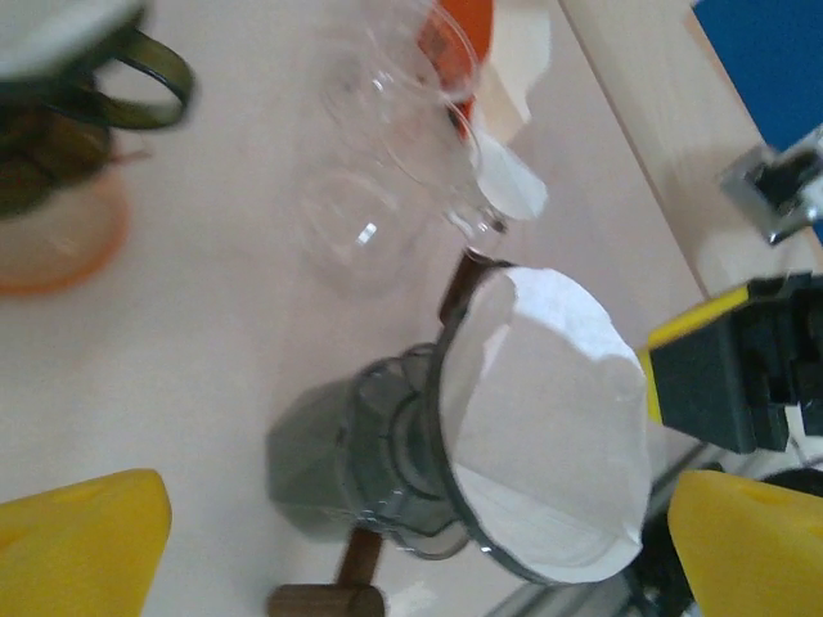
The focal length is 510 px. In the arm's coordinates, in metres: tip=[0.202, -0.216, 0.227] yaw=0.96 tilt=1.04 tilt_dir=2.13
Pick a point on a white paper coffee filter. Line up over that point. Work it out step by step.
White paper coffee filter: at (544, 384)
Spot straight below the gripper: (188, 538)
Error right in the picture ~ 0.077 m
Error up in the picture ~ 0.045 m
Picture right, in the arm's axes = (cos(yaw), sin(yaw)) = (cos(0.96), sin(0.96)) = (0.574, 0.819)
Picture up, in the arm's axes = (-sin(yaw), cos(yaw)) = (-0.819, 0.574)
Move = error right * picture right + error up * picture up = 0.077 * (0.574, 0.819) + 0.045 * (-0.819, 0.574) = (0.007, 0.089) m
Goal = tip + move = (0.202, -0.216) + (0.007, 0.089) = (0.209, -0.127) m
Length of the move = sqrt(0.007**2 + 0.089**2) = 0.089 m
Lined up to begin with (within 0.02 m)? 0.089 >= 0.02, so no
